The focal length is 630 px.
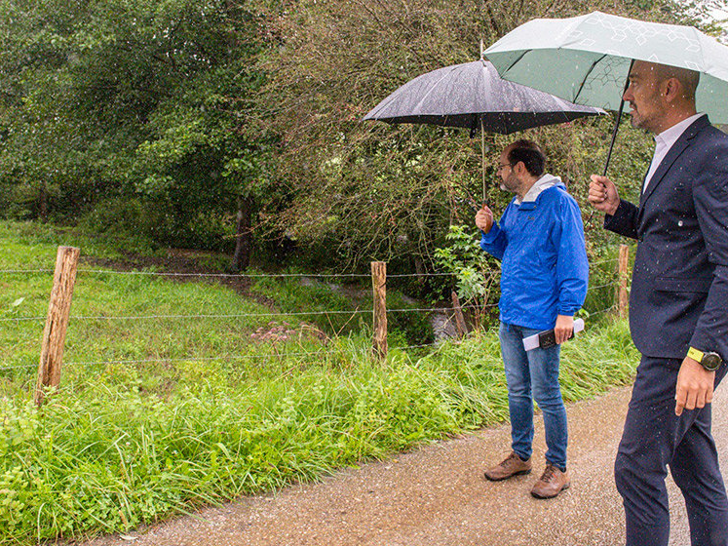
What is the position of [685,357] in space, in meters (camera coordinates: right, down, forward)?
(1.11, 0.29, 2.16)

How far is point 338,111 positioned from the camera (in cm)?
883

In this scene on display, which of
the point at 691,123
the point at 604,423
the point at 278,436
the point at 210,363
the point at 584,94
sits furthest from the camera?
the point at 210,363

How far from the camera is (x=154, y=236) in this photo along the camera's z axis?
20.4 meters

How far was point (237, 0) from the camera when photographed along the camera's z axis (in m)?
12.5

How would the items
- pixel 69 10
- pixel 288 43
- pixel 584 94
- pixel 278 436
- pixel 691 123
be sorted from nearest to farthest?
pixel 691 123, pixel 584 94, pixel 278 436, pixel 288 43, pixel 69 10

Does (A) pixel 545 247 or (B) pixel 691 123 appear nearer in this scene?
(B) pixel 691 123

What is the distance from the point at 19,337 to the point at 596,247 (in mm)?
8320

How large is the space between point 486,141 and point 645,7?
198 inches

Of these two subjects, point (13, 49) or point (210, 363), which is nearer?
point (210, 363)

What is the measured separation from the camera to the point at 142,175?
513 inches

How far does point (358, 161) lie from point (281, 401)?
17.4 feet

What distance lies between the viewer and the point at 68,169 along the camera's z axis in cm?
1438

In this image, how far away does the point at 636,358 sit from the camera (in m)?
6.48

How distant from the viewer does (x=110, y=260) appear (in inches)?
648

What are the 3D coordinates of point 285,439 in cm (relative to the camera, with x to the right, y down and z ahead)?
(-50, 106, 402)

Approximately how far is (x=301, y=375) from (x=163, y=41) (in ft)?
33.0

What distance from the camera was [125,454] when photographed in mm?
3580

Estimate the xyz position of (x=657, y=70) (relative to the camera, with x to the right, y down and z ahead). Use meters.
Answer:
(1.13, -0.78, 2.41)

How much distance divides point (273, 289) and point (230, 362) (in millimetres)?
5826

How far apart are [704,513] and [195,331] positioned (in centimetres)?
883

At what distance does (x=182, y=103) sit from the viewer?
12.8m

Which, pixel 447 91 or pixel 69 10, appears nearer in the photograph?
pixel 447 91
